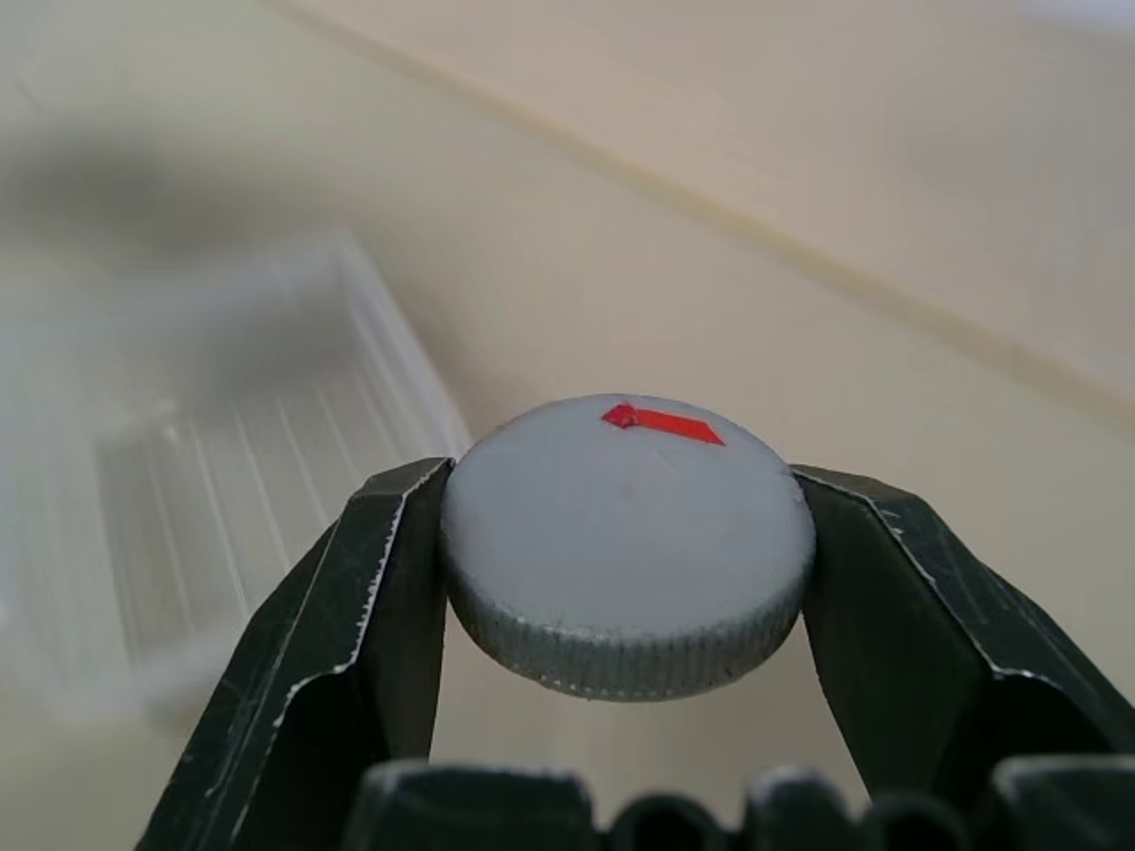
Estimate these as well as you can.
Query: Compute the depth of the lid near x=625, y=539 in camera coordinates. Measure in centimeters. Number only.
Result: 8.3
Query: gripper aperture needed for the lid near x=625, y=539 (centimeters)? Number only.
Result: 4.5
